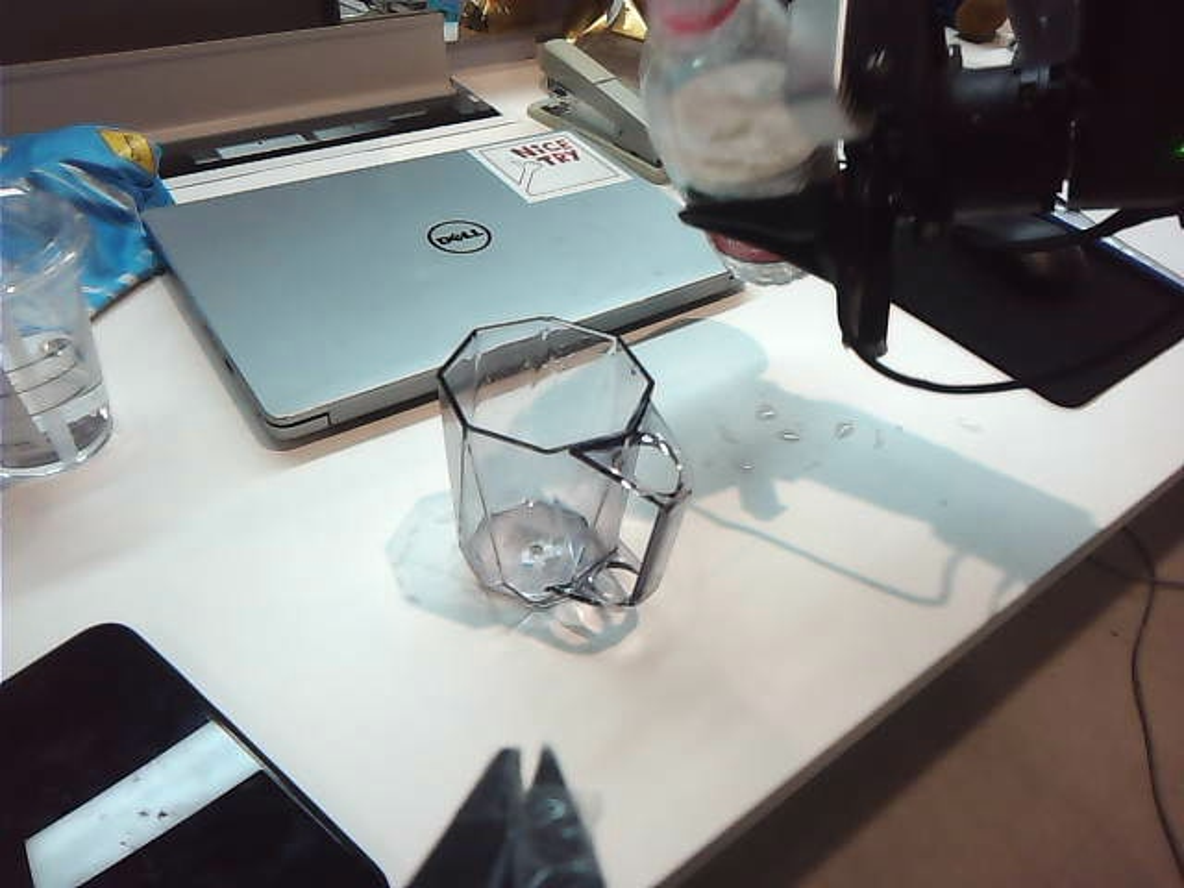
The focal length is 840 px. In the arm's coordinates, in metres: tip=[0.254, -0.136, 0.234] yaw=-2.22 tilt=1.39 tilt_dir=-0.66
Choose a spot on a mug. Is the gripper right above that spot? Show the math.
Mug: pixel (554, 461)
Where the gripper would land: below the picture
Offset right in the picture ≈ -0.007 m
Offset up in the picture ≈ 0.174 m
Picture right, in the arm's axes = (cos(yaw), sin(yaw)) = (cos(-2.22), sin(-2.22)) = (-0.605, -0.797)
Picture up, in the arm's axes = (-sin(yaw), cos(yaw)) = (0.797, -0.605)
Move = offset right × picture right + offset up × picture up = -0.007 × (-0.605, -0.797) + 0.174 × (0.797, -0.605) = (0.143, -0.100) m
Target = tip + move = (0.254, -0.136) + (0.143, -0.100) = (0.397, -0.236) m
Distance to move = √(0.143² + (-0.100)²) = 0.174 m
Lined up (within 0.02 m)? 0.174 ≥ 0.02, so no
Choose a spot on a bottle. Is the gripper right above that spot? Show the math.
Bottle: pixel (733, 100)
Where the gripper would land: below the picture
Offset right in the picture ≈ 0.052 m
Offset up in the picture ≈ 0.273 m
Picture right, in the arm's axes = (cos(yaw), sin(yaw)) = (cos(-2.22), sin(-2.22)) = (-0.605, -0.797)
Picture up, in the arm's axes = (-sin(yaw), cos(yaw)) = (0.797, -0.605)
Move = offset right × picture right + offset up × picture up = 0.052 × (-0.605, -0.797) + 0.273 × (0.797, -0.605) = (0.186, -0.207) m
Target = tip + move = (0.254, -0.136) + (0.186, -0.207) = (0.440, -0.343) m
Distance to move = √(0.186² + (-0.207)²) = 0.278 m
Lined up (within 0.02 m)? 0.278 ≥ 0.02, so no
